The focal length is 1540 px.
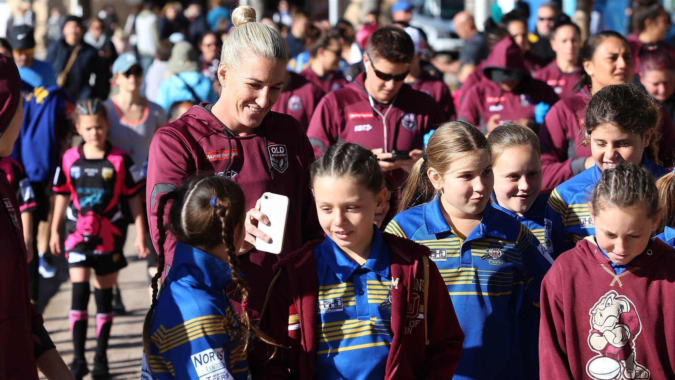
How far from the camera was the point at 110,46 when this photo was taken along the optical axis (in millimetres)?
24219

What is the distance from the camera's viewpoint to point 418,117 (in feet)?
35.1

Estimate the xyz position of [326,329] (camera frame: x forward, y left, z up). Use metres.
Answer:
(5.16, 0.04, -0.47)

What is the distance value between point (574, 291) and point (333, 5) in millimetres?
37168

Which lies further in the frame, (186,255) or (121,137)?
(121,137)

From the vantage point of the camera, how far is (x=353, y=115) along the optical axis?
1067 cm

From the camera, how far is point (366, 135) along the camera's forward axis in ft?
34.6

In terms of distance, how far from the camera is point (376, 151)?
9.86 meters

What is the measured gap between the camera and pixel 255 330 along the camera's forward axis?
4961mm

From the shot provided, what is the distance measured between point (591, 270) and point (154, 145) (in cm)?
180

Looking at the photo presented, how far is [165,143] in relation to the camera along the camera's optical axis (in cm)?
601

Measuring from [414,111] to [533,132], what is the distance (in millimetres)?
3321

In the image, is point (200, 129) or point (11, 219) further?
point (200, 129)

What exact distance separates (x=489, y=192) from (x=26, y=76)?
9419mm

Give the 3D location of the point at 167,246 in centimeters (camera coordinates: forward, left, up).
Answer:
(591, 65, -22)

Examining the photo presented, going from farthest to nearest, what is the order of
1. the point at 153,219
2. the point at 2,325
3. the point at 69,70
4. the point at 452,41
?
the point at 452,41
the point at 69,70
the point at 153,219
the point at 2,325

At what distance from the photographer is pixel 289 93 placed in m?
15.6

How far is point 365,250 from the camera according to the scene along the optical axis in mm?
5375

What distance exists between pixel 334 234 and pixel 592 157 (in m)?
2.54

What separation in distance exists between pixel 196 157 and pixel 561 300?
1563mm

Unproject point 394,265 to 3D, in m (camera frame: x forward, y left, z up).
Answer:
(5.28, -0.19, -0.26)

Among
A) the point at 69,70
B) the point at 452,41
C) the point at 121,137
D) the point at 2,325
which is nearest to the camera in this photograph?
the point at 2,325
